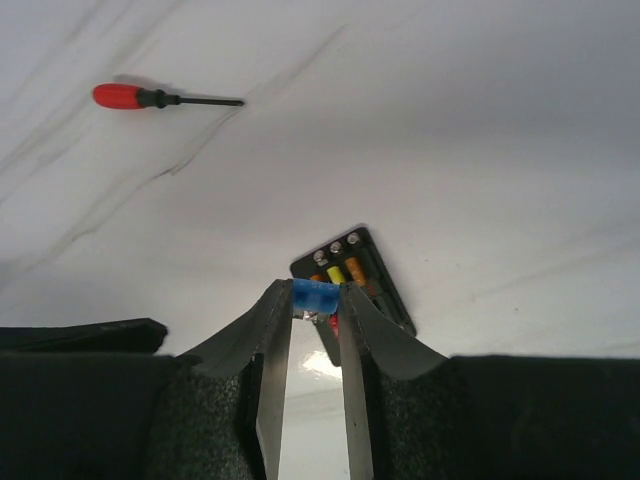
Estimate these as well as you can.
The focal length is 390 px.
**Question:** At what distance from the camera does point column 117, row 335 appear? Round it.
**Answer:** about 17 cm

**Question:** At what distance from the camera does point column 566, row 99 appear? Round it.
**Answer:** about 22 cm

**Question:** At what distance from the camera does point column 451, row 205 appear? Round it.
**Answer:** about 25 cm

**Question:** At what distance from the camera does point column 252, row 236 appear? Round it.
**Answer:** about 33 cm

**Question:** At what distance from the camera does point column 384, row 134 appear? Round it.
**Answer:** about 27 cm

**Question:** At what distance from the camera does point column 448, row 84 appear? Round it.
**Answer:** about 24 cm

